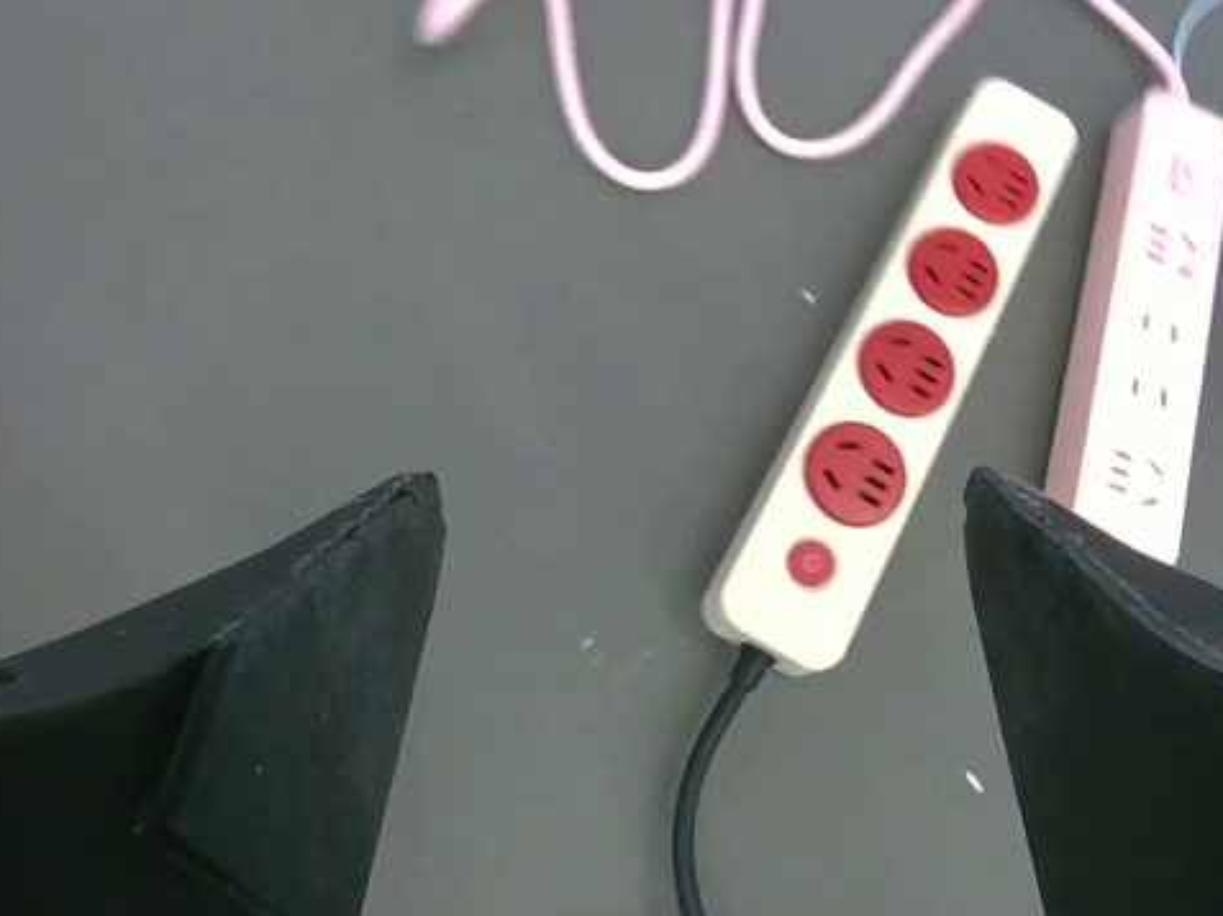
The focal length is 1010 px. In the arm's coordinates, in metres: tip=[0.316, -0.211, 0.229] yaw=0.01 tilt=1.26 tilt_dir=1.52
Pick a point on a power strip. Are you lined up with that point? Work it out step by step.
Power strip: at (808, 558)
Going straight down, the gripper lands at: (595, 650)
Offset right in the picture: about 0.067 m
Offset up in the picture: about 0.027 m
Picture right, in the arm's axes = (cos(yaw), sin(yaw)) = (cos(0.01), sin(0.01)) = (1.000, 0.010)
Picture up, in the arm's axes = (-sin(yaw), cos(yaw)) = (-0.010, 1.000)
Move = offset right * picture right + offset up * picture up = 0.067 * (1.000, 0.010) + 0.027 * (-0.010, 1.000) = (0.067, 0.028) m
Target = tip + move = (0.316, -0.211) + (0.067, 0.028) = (0.383, -0.183) m
Distance to move = sqrt(0.067^2 + 0.028^2) = 0.073 m
Lined up (within 0.02 m)? 0.073 >= 0.02, so no
